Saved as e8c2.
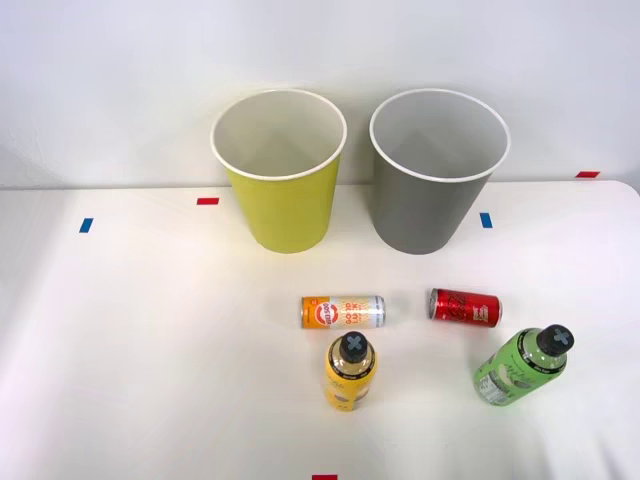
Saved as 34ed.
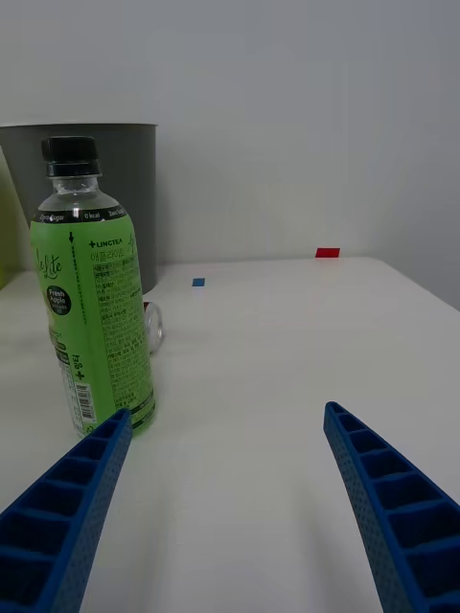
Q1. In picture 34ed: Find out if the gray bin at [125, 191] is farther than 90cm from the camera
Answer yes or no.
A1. no

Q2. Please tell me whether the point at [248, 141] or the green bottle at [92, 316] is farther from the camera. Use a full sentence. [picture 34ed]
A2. Out of the point at [248, 141] and the green bottle at [92, 316], the one further from the camera is the point at [248, 141].

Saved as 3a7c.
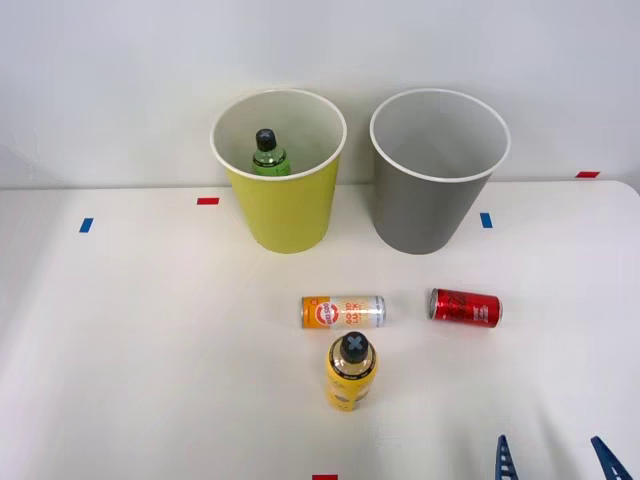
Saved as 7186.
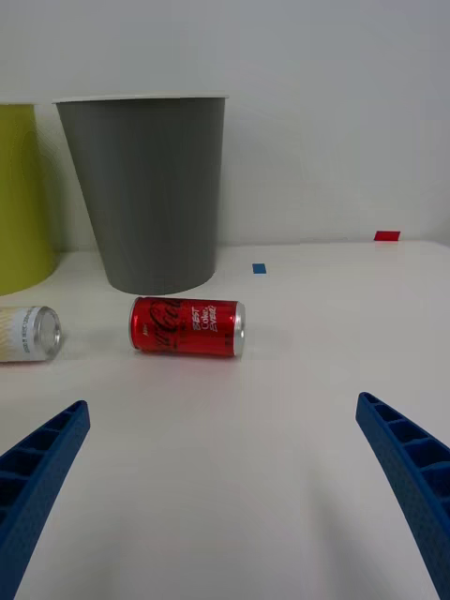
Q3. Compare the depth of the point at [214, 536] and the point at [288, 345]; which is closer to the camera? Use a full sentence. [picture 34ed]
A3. The point at [214, 536] and the point at [288, 345] differ in depth, and the closer of them is the point at [214, 536].

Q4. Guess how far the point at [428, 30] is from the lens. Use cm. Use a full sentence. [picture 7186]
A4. The z-distance from the camera to the point at [428, 30] is 49.3cm.

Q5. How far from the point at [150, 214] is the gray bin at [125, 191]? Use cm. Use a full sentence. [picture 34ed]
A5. The segment joining the gray bin at [125, 191] and the point at [150, 214] has a length of 6.2cm.

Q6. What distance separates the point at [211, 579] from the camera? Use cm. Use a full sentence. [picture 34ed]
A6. The camera is separated from the point at [211, 579] by 19.0cm.

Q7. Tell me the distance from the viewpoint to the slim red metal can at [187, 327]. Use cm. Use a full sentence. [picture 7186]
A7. The slim red metal can at [187, 327] has a depth from the camera of 33.5cm.

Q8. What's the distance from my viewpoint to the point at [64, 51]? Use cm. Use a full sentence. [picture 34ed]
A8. Relative to the camera, the point at [64, 51] sits at a depth of 52.9cm.

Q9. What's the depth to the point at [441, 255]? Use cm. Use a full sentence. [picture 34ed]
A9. The depth at the point at [441, 255] is 72.5cm.

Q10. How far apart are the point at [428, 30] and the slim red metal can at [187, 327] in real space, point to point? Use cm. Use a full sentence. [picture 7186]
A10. The estimated distance from the slim red metal can at [187, 327] to the point at [428, 30] is 52.2cm.

